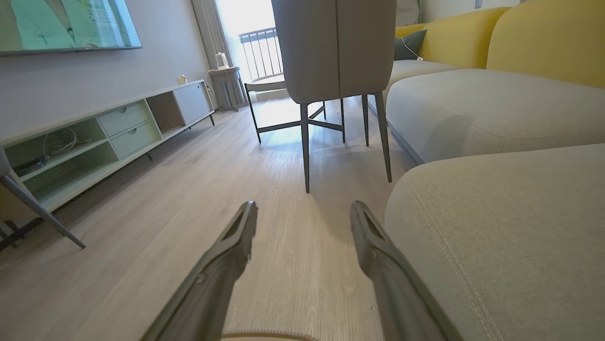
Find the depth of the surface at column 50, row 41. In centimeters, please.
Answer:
Around 146.6cm
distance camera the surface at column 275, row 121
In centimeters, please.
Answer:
Around 246.9cm
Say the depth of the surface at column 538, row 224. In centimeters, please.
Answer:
Around 27.0cm
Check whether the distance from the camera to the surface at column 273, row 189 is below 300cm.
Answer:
Yes
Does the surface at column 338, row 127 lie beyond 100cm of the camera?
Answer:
Yes
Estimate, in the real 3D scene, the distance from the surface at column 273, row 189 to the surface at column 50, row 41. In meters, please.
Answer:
Around 1.821m
